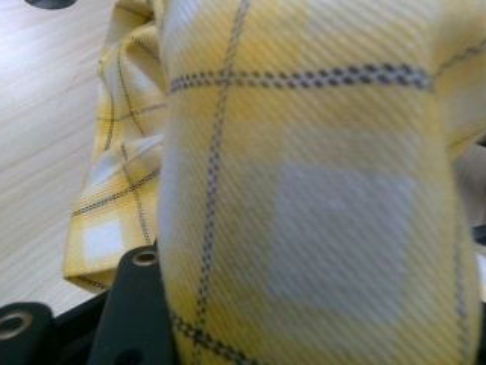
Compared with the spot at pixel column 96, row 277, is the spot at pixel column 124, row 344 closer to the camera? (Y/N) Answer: Y
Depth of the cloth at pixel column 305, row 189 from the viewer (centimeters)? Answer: 5.5 centimetres
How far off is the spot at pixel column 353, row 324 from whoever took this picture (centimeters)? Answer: 5.4 centimetres
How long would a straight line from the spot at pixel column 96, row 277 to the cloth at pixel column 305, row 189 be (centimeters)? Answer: 9.5 centimetres
